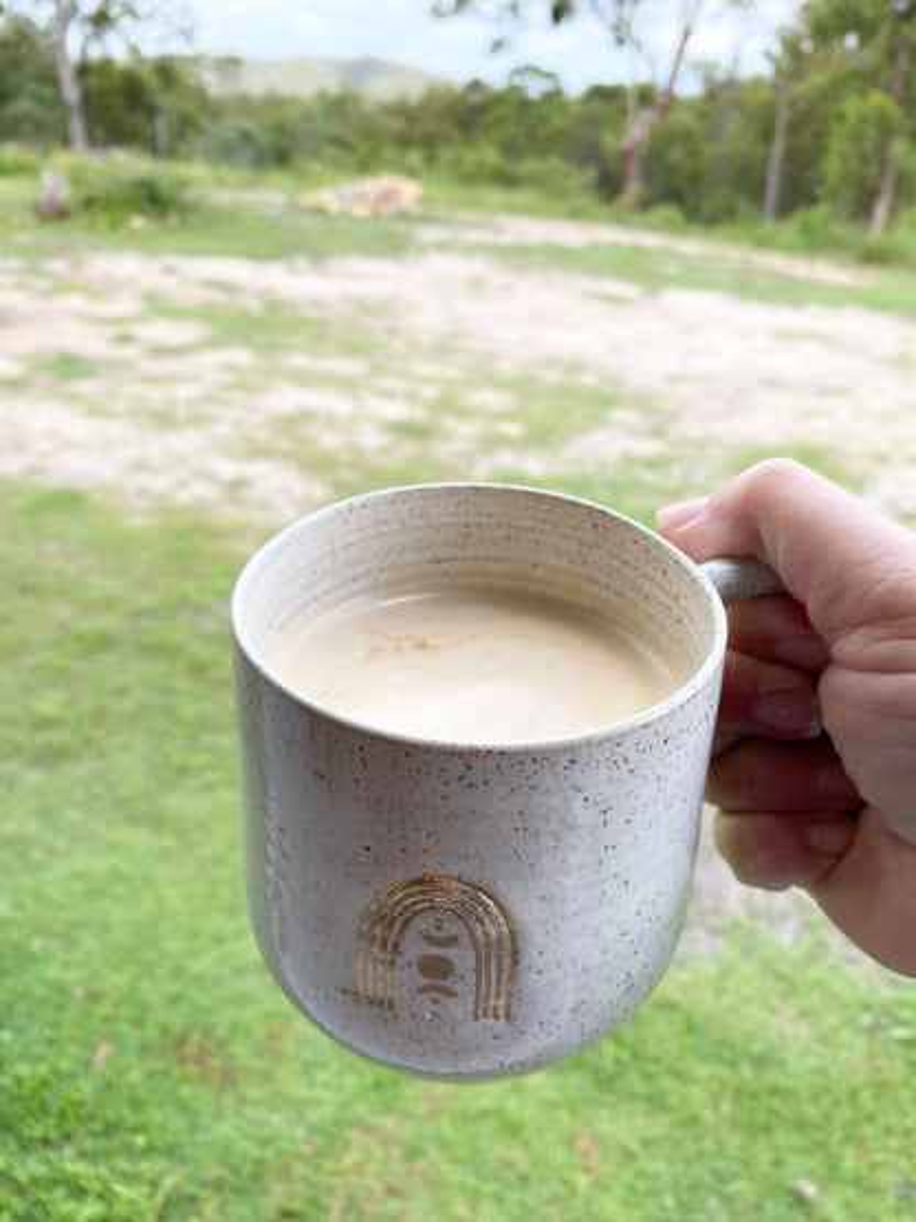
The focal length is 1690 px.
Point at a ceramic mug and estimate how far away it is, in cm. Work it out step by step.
Location: (474, 828)
Edge pixels: (443, 1079), (509, 489)
Size in the image = sqrt((509 - 443)^2 + (1079 - 489)^2) = 594 px
Real size ≈ 10.8 cm
Depth = focal length * real size / size in the image = 1690 * 10.8 / 594 = 30.7 cm
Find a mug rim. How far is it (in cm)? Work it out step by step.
Location: (472, 745)
Edge pixels: (230, 608), (723, 652)
Size in the image = sqrt((723 - 230)^2 + (652 - 608)^2) = 495 px
Real size ≈ 8.8 cm
Depth = focal length * real size / size in the image = 1690 * 8.8 / 495 = 30.0 cm
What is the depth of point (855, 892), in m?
0.43
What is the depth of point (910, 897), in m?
0.41
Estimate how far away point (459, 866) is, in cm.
29.2
